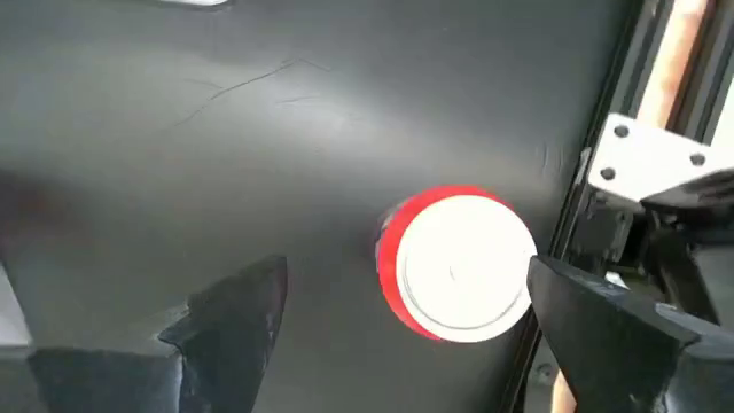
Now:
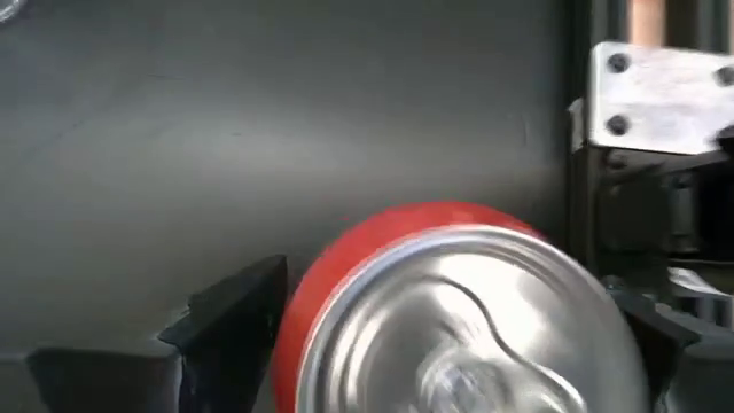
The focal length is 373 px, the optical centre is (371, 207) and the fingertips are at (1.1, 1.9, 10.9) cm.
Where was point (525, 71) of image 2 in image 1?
[559, 118]
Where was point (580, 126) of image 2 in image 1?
[584, 169]
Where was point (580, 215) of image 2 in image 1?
[566, 227]
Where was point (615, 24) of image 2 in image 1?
[631, 96]
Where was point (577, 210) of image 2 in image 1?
[565, 224]
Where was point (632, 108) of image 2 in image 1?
[619, 165]
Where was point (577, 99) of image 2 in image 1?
[588, 147]
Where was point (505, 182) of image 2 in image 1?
[522, 193]
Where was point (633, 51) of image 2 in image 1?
[633, 125]
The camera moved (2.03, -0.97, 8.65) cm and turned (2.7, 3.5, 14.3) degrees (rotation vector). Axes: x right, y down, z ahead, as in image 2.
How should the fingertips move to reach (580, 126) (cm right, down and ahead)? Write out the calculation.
In image 1: (584, 169)
Lens distortion: small
With the camera's turn undone = (584, 169) rotated by (-2.7, -3.5, -14.3) degrees = (541, 141)
Parallax in x = 541 - 580 = -39 px
Pixels from centre = 541 - 371 = 170 px
Depth = (focal length * move right - pixels from centre * move ahead) / parallax = (373 * 2.03 - 170 * 8.65) / (-39) = (757.19 - 1470.5) / (-39) = -713.31 / (-39) = 18.3 cm
Right of the camera = (x - centre x) * depth / focal length = (580 - 371) * 18.3 / 373 = 10.3 cm
Down from the camera = (y - centre y) * depth / focal length = (126 - 207) * 18.3 / 373 = -4.0 cm
Offset = (right, down, depth) - fingertips = (10.3, -4.0, 18.3) - (1.1, 1.9, 10.9) = (9.2, -5.9, 7.4) cm
Between the fingers? no
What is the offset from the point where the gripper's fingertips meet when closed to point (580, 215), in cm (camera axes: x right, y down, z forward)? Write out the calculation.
In image 1: (566, 227)
Lens distortion: small
With the camera's turn undone = (566, 227) rotated by (-2.7, -3.5, -14.3) degrees = (539, 199)
Parallax in x = 539 - 580 = -41 px
Pixels from centre = 539 - 371 = 168 px
Depth = (focal length * move right - pixels from centre * move ahead) / parallax = (373 * 2.03 - 168 * 8.65) / (-41) = (757.19 - 1453.2) / (-41) = -696.01 / (-41) = 17.0 cm
Right of the camera = (x - centre x) * depth / focal length = (580 - 371) * 17.0 / 373 = 9.5 cm
Down from the camera = (y - centre y) * depth / focal length = (215 - 207) * 17.0 / 373 = 0.4 cm
Offset = (right, down, depth) - fingertips = (9.5, 0.4, 17.0) - (1.1, 1.9, 10.9) = (8.4, -1.5, 6.1) cm
Between the fingers? no
